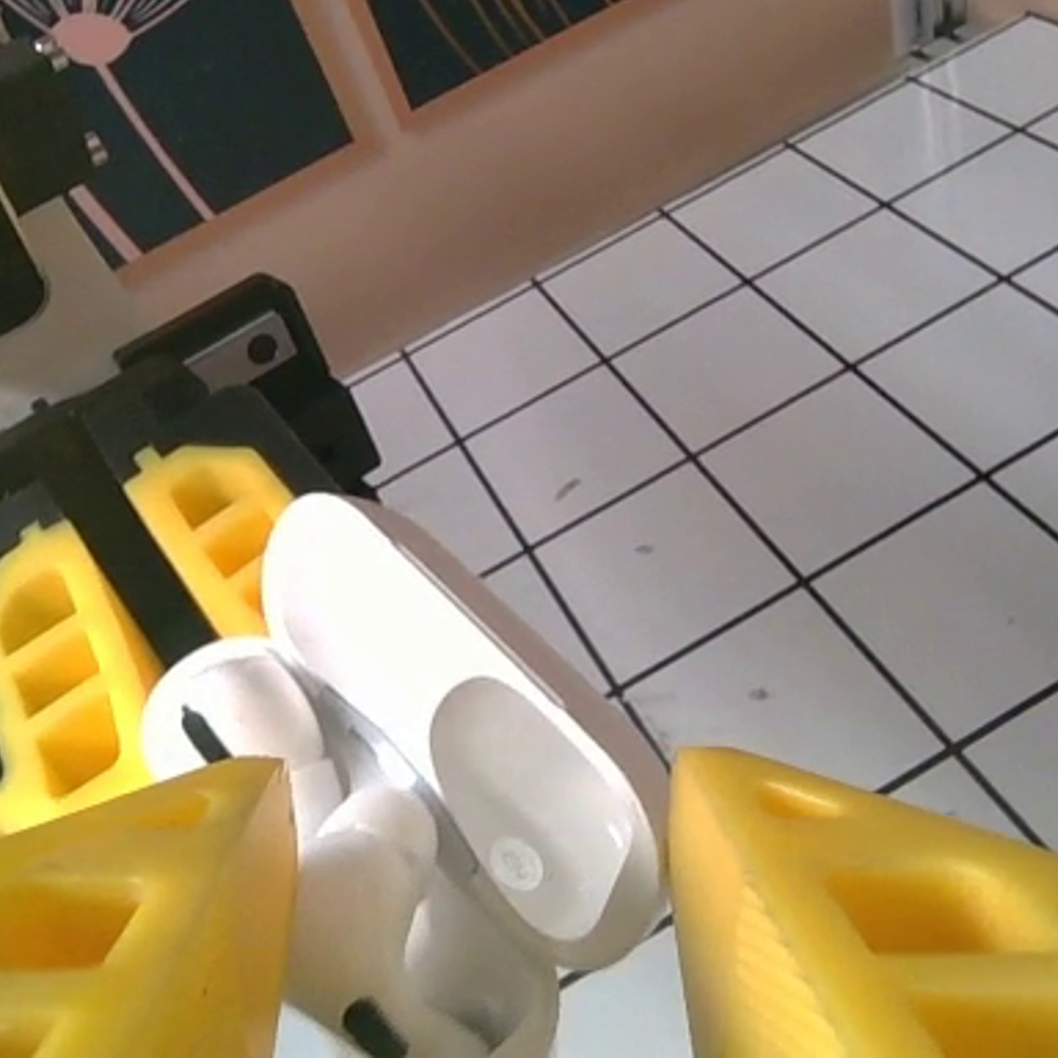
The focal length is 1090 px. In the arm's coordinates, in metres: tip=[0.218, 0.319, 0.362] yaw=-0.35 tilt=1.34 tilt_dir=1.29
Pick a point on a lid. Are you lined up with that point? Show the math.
Lid: at (546, 781)
Going straight down, the gripper lands at: (531, 891)
Offset right in the picture ≈ 0.004 m
Offset up in the picture ≈ 0.008 m
Picture right, in the arm's axes = (cos(yaw), sin(yaw)) = (cos(-0.35), sin(-0.35)) = (0.939, -0.343)
Picture up, in the arm's axes = (-sin(yaw), cos(yaw)) = (0.343, 0.939)
Move = offset right · picture right + offset up · picture up = 0.004 · (0.939, -0.343) + 0.008 · (0.343, 0.939) = (0.007, 0.006) m
Goal = tip + move = (0.218, 0.319) + (0.007, 0.006) = (0.225, 0.325) m
Length of the move = √(0.007² + 0.006²) = 0.009 m
Lined up (within 0.02 m)? 0.009 < 0.02, so yes
